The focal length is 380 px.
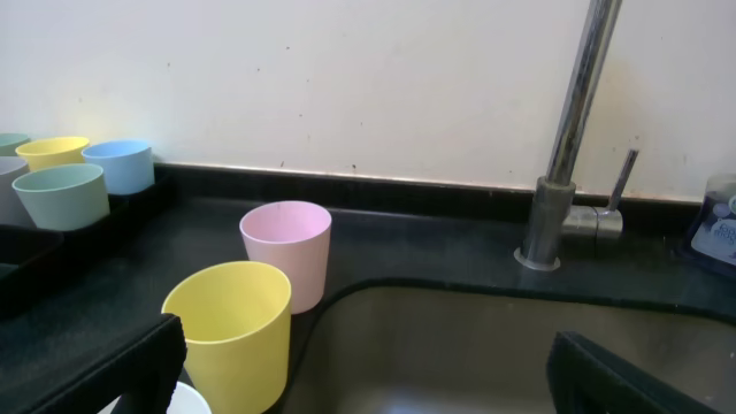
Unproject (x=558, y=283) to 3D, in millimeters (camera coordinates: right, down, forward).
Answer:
(188, 71, 367)

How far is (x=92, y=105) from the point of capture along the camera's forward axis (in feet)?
1.641

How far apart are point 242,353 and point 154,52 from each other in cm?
41.7

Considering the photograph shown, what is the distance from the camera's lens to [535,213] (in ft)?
1.226

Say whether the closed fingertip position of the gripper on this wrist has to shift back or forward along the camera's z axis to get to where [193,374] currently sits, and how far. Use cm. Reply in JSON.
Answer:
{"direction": "forward", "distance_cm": 12.2}

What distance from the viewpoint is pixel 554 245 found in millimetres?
377

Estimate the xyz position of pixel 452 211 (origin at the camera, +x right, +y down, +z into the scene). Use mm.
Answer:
(109, 0, 477)

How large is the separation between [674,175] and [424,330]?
0.361 m

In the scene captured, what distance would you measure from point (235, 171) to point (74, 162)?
193mm

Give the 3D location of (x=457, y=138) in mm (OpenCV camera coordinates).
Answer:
(110, -87, 454)

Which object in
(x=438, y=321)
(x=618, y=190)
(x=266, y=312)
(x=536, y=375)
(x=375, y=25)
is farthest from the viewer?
(x=375, y=25)

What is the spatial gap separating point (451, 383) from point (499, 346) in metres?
0.059

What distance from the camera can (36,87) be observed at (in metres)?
0.501

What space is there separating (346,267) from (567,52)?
327 mm

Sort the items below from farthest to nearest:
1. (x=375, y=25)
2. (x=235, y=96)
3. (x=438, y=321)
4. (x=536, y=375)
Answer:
1. (x=235, y=96)
2. (x=375, y=25)
3. (x=438, y=321)
4. (x=536, y=375)

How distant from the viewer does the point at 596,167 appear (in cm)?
44.7

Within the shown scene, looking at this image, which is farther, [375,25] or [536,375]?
[375,25]

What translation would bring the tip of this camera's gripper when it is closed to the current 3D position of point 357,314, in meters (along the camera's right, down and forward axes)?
(-0.008, 0.059, 0.242)

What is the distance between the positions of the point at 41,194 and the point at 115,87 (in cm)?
19.4

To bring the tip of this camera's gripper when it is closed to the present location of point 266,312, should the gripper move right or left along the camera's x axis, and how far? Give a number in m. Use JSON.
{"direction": "left", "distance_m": 0.070}

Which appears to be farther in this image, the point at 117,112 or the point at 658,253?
the point at 117,112

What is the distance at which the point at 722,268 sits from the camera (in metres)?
0.383

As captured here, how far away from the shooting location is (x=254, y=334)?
206mm

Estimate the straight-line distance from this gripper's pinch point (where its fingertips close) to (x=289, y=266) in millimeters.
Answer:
206

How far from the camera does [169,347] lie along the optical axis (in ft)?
0.300

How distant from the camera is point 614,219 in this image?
0.366m

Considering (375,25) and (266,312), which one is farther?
(375,25)
